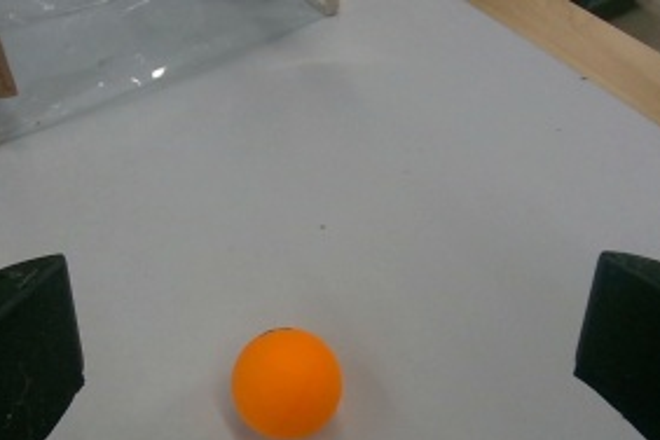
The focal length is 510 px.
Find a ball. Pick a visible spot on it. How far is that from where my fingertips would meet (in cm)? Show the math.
Where the fingertips would meet: at (331, 310), depth ≈ 11.2 cm
Ball: at (286, 382), depth ≈ 17.1 cm
Ahead = object depth - fingertip depth = 17.1 - 11.2 = 5.9 cm
Right of the fingertips ≈ -1.1 cm
Down from the fingertips ≈ 2.8 cm
Distance = sqrt(ahead^2 + right^2 + down^2) = sqrt(5.9^2 + (-1.1)^2 + 2.8^2) = 6.6 cm
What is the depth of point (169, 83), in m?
0.317
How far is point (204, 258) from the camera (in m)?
0.241
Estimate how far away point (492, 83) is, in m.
0.313
